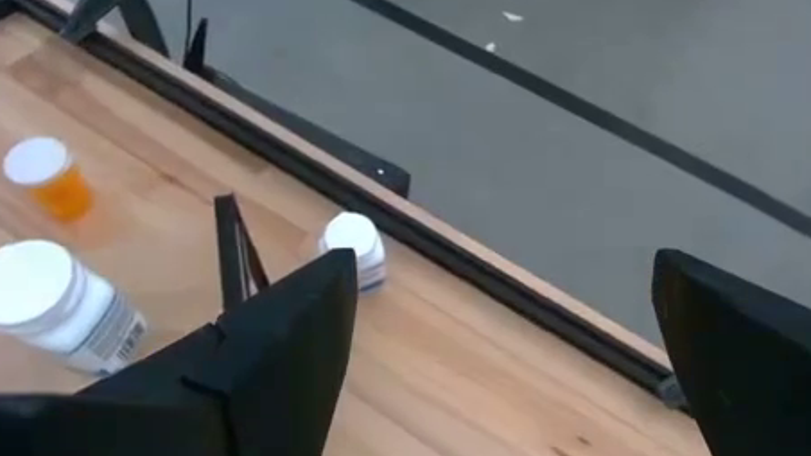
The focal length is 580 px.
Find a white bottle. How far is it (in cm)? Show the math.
Position in the image: (43, 300)
Opposite edges: (37, 348), (80, 265)
Apparent size = √((80 - 37)² + (348 - 265)²) = 93 px
Actual size ≈ 4.0 cm
Depth = focal length · actual size / apparent size = 580 · 4.0 / 93 = 24.9 cm
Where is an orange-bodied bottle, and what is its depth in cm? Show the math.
Position in the image: (40, 167)
Opposite edges: (34, 198), (70, 154)
Apparent size = √((70 - 34)² + (198 - 154)²) = 57 px
Actual size ≈ 4.6 cm
Depth = focal length · actual size / apparent size = 580 · 4.6 / 57 = 46.8 cm
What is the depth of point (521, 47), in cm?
188.7
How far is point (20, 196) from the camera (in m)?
0.514
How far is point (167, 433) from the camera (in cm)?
4.9
